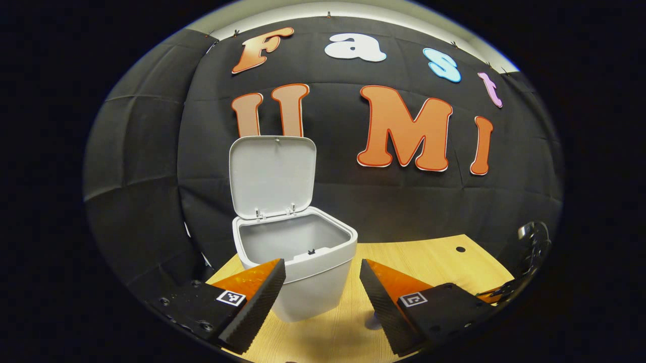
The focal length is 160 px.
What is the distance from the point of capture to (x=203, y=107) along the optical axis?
1.547 feet

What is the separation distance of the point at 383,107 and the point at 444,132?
0.866 feet

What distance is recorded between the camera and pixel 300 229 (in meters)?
0.447

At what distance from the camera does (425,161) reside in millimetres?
503

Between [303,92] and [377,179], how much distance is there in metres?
0.416

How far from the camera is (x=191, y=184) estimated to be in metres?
0.541

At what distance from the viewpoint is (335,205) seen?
23.67 inches

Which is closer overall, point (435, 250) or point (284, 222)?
point (284, 222)

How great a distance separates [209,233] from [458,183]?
1.194 metres

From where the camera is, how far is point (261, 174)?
13.47 inches

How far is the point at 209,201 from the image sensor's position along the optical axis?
0.598 meters

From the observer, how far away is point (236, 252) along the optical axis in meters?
0.722

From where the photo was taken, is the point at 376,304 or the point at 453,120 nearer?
the point at 376,304

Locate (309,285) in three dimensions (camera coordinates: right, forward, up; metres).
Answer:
(-0.027, 0.243, -0.206)

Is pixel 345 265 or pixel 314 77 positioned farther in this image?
pixel 314 77

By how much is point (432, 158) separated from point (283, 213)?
55.1 cm

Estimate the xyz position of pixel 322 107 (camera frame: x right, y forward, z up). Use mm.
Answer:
(-6, 480, 297)

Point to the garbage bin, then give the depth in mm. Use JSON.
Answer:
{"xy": [298, 266], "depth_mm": 216}
